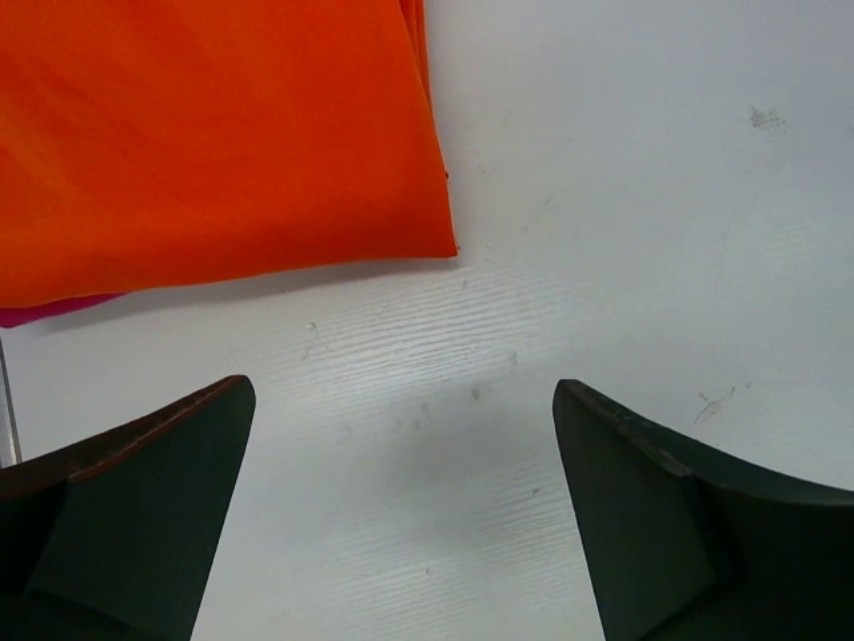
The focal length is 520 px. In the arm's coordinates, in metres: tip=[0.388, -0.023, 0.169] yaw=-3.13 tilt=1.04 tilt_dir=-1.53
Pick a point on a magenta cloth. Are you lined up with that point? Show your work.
Magenta cloth: pixel (28, 317)
Where the gripper would land if lowered vertically: (428, 399)
Gap right in the image ≈ -0.219 m
Gap up in the image ≈ 0.044 m
Image right, in the arm's axes = (cos(yaw), sin(yaw)) = (cos(-3.13), sin(-3.13)) = (-1.000, -0.012)
Image up, in the arm's axes = (-sin(yaw), cos(yaw)) = (0.012, -1.000)
Move = gap right × image right + gap up × image up = -0.219 × (-1.000, -0.012) + 0.044 × (0.012, -1.000) = (0.220, -0.041) m
Goal = tip + move = (0.388, -0.023) + (0.220, -0.041) = (0.608, -0.064) m
Length of the move = √(0.220² + (-0.041)²) = 0.224 m
Lined up (within 0.02 m)? 0.224 ≥ 0.02, so no
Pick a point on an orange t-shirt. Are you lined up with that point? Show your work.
Orange t-shirt: pixel (191, 140)
Where the gripper would land if lowered vertically: (428, 399)
Gap right in the image ≈ -0.109 m
Gap up in the image ≈ 0.119 m
Image right, in the arm's axes = (cos(yaw), sin(yaw)) = (cos(-3.13), sin(-3.13)) = (-1.000, -0.012)
Image up, in the arm's axes = (-sin(yaw), cos(yaw)) = (0.012, -1.000)
Move = gap right × image right + gap up × image up = -0.109 × (-1.000, -0.012) + 0.119 × (0.012, -1.000) = (0.110, -0.118) m
Goal = tip + move = (0.388, -0.023) + (0.110, -0.118) = (0.498, -0.141) m
Length of the move = √(0.110² + (-0.118)²) = 0.161 m
Lined up (within 0.02 m)? 0.161 ≥ 0.02, so no
